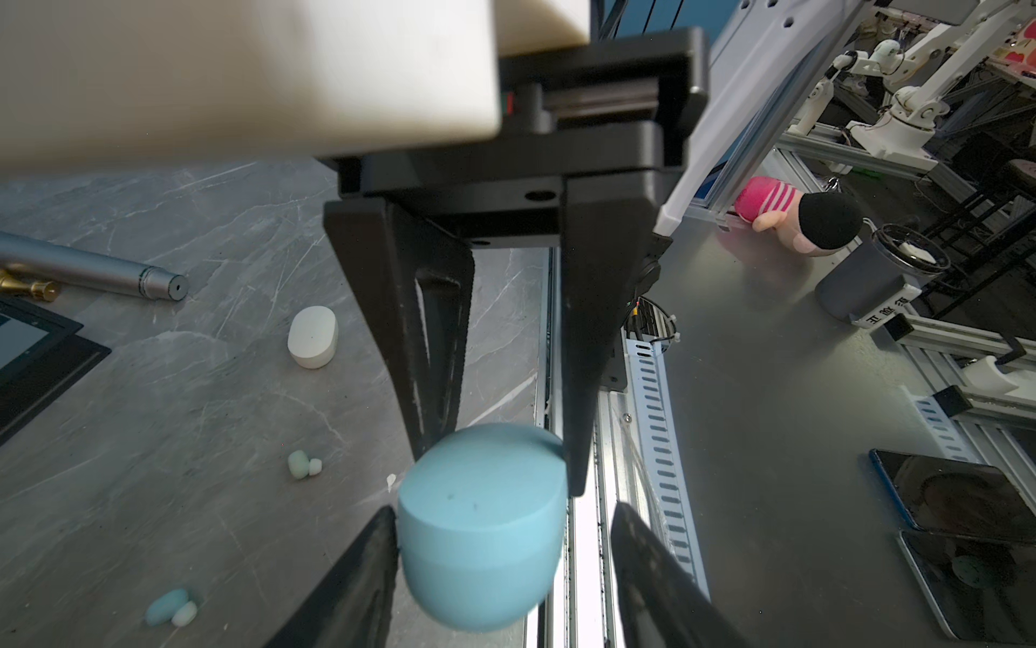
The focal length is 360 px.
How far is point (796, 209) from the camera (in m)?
0.581
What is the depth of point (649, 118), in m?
0.081
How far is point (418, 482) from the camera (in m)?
0.088
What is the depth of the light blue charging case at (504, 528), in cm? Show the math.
Real span ~ 3.6 cm
Edges: (398, 523), (563, 531)
Span in pixels = sqrt((563 - 398)**2 + (531 - 523)**2) = 165 px
Depth = focal length * real span / span in pixels = 360 * 3.6 / 165 = 7.9 cm
